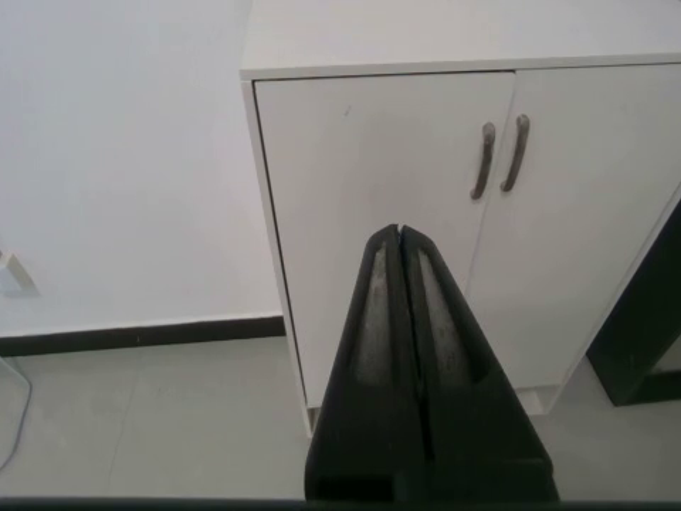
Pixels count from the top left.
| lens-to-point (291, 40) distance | 19 in |
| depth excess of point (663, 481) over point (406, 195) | 17 in |
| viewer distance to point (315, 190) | 22 in |
